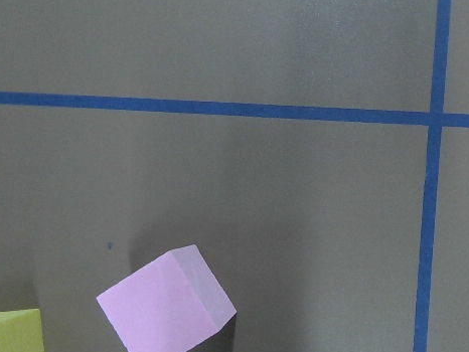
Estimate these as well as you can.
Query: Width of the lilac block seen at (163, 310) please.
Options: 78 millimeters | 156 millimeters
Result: 78 millimeters
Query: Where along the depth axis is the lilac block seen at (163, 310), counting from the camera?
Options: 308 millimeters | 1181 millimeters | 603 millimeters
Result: 308 millimeters
